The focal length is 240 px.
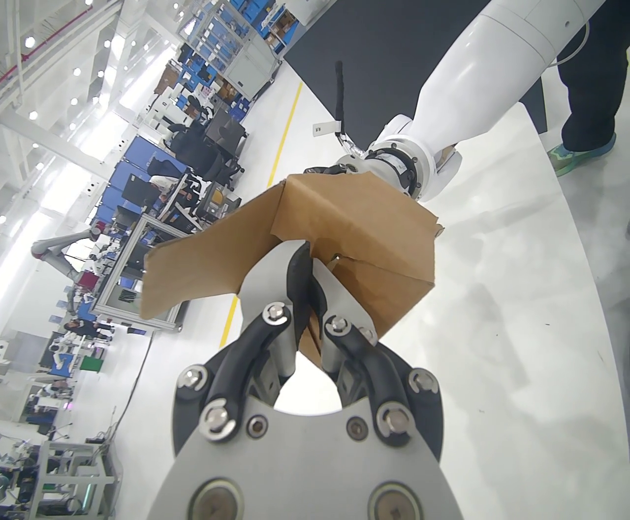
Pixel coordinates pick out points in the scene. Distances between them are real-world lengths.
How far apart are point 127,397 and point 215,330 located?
235.9cm

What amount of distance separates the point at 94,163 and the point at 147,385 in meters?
5.330

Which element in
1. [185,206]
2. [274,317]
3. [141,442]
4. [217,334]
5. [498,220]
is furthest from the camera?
[185,206]

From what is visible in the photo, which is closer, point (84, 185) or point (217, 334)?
point (217, 334)

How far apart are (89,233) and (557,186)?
3.762 m

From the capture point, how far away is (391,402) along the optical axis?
0.062 meters

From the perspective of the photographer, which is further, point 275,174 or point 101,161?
point 101,161

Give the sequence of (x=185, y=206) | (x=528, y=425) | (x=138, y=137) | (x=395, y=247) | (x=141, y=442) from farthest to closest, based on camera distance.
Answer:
(x=138, y=137)
(x=185, y=206)
(x=141, y=442)
(x=528, y=425)
(x=395, y=247)

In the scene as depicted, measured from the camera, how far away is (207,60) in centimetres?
485.8

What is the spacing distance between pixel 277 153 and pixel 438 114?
303.5cm

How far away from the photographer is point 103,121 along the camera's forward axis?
5.524 metres

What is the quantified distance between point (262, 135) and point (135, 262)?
8.878ft

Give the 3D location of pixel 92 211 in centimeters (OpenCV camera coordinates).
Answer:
(-500.9, -119.2, 522.5)

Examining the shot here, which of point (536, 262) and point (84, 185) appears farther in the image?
point (84, 185)

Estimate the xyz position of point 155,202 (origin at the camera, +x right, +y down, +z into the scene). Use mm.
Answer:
(-1833, -731, 2783)

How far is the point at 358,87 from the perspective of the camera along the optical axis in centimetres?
90.3

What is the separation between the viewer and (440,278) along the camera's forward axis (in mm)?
369

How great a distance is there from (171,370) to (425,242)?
3.114m

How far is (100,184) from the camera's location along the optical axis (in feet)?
17.080

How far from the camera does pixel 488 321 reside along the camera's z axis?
0.993 ft

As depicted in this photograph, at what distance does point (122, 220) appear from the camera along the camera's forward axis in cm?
316.1

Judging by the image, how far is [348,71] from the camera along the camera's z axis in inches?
33.80

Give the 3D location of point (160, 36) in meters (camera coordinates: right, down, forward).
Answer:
(-3.653, -5.648, 5.364)
